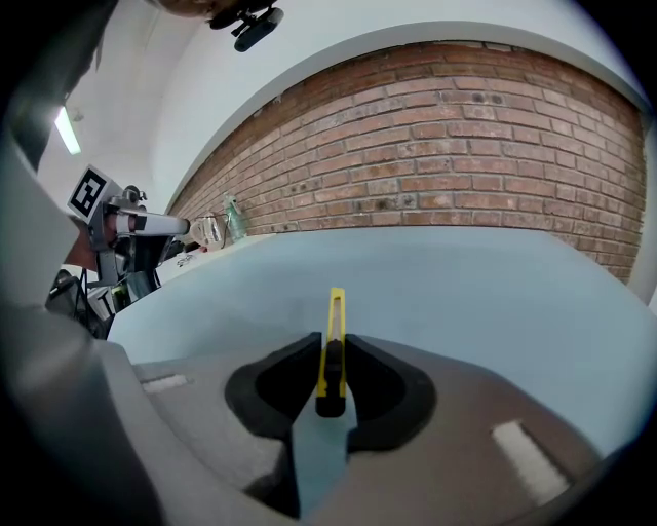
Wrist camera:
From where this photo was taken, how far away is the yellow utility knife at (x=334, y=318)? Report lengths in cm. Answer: about 11.5cm
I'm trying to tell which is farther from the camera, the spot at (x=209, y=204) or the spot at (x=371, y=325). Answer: the spot at (x=209, y=204)
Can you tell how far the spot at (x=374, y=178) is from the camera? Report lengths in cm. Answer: about 49.9cm
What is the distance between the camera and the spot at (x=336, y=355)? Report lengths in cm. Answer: about 9.6cm
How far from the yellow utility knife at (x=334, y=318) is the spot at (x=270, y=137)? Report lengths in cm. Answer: about 85.7cm
